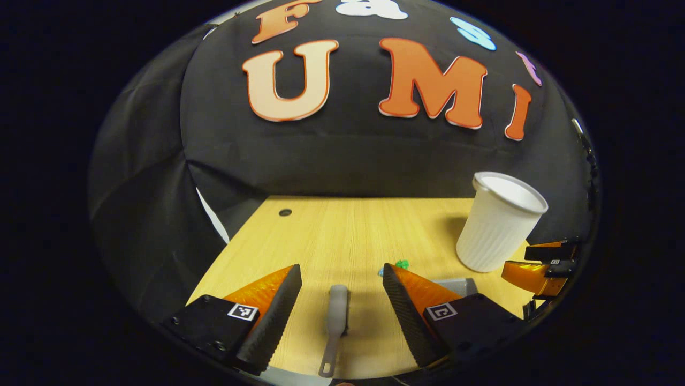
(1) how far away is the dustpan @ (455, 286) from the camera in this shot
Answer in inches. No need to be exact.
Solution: 10 in from the camera.
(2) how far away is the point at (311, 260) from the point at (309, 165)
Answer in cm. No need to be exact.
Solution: Straight line: 32 cm.
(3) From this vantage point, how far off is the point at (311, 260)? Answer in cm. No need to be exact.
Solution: It's 37 cm away.
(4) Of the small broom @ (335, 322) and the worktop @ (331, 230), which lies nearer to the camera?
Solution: That would be the small broom.
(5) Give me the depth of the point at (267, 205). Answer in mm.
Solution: That's 608 mm.
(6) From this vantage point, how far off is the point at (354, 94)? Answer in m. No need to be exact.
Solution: Approximately 0.38 m.
